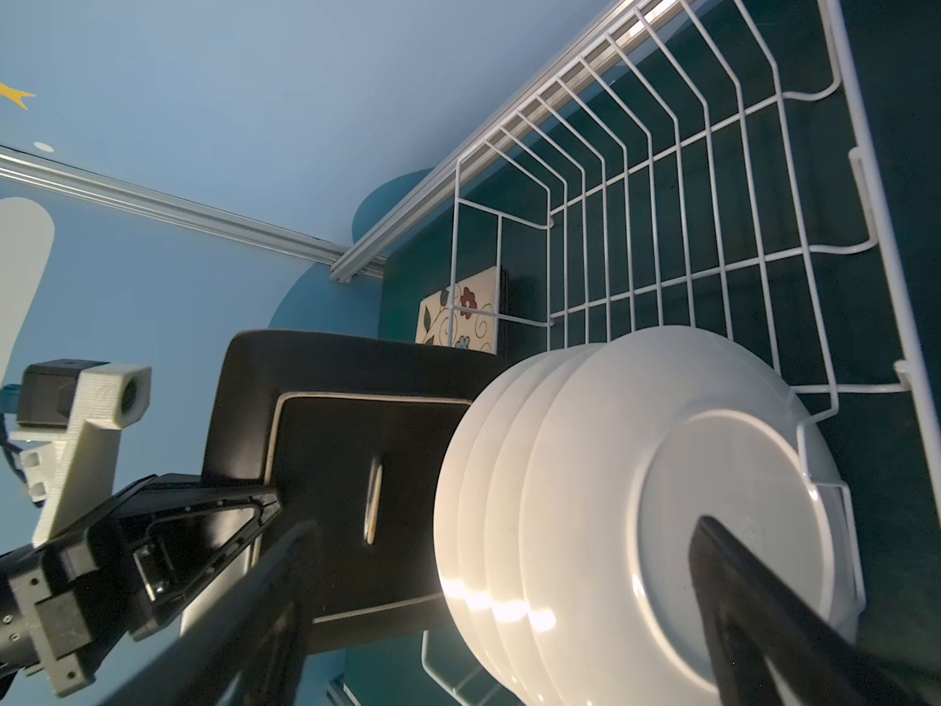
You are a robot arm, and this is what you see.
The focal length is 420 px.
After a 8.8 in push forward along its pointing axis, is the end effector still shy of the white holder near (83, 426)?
nope

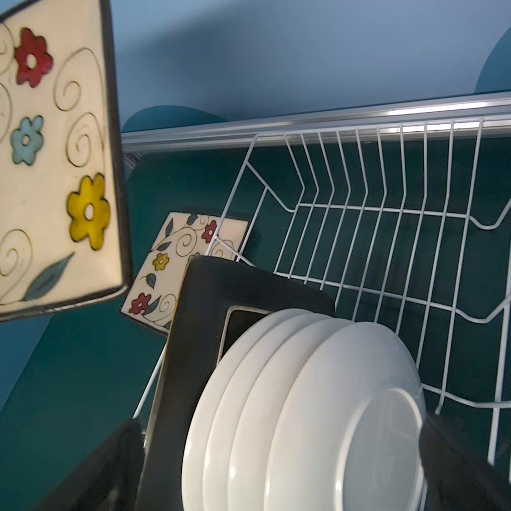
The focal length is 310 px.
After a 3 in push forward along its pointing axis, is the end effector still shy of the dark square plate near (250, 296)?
yep

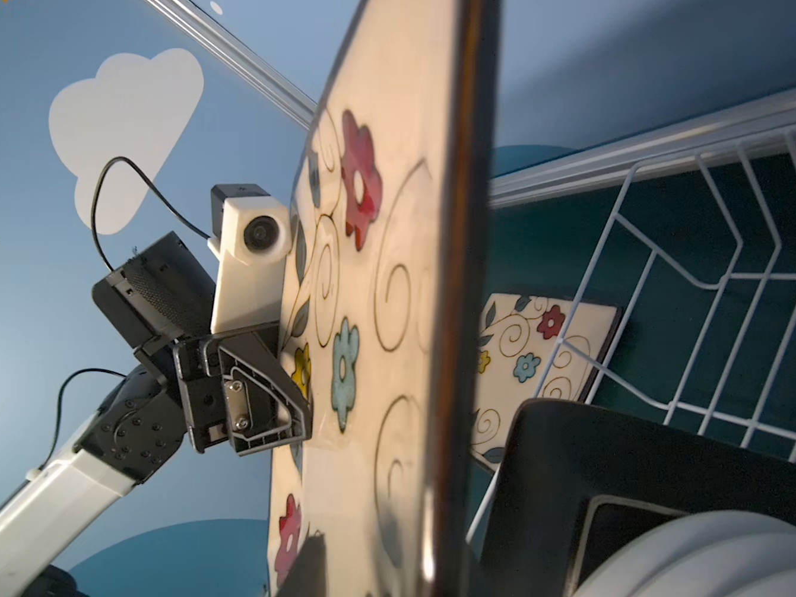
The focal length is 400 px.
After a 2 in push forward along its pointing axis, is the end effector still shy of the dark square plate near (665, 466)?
yep

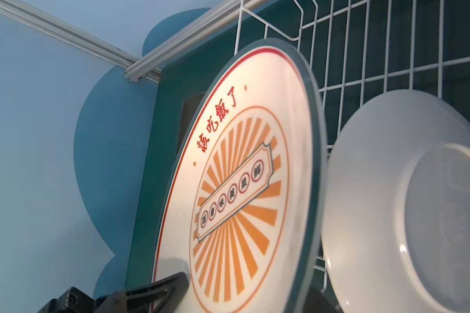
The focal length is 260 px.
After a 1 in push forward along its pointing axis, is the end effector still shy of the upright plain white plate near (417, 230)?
yep

